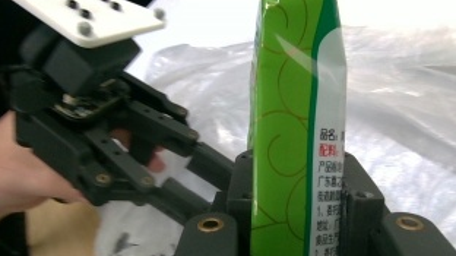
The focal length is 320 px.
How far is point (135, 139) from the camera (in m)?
0.225
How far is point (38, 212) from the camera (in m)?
0.370
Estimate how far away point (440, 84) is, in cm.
20.3
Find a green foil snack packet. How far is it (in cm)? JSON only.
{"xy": [298, 136], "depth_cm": 7.5}
